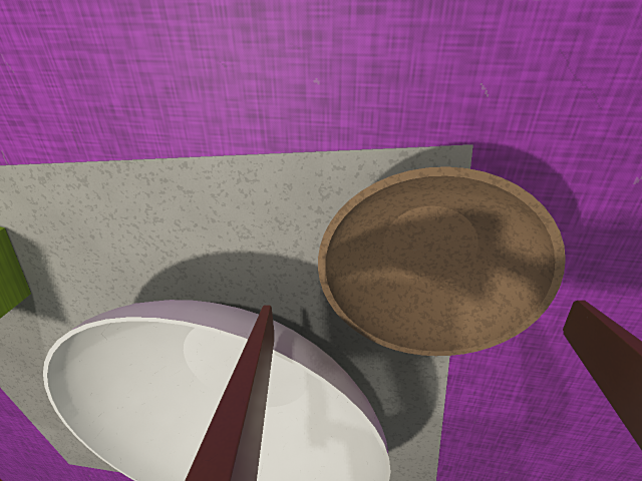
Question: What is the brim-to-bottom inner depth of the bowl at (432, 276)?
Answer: 2.2 centimetres.

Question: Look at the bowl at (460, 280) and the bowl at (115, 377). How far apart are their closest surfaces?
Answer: 1.7 centimetres.

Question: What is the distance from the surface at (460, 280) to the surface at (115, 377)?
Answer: 21.2 centimetres.

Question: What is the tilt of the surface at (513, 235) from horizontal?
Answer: 40°.

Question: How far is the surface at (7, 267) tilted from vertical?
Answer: 0°.

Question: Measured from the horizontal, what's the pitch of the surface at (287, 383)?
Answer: 0°.

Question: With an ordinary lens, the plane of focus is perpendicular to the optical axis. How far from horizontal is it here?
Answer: 35°.

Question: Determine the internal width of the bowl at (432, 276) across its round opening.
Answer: 8.7 centimetres.

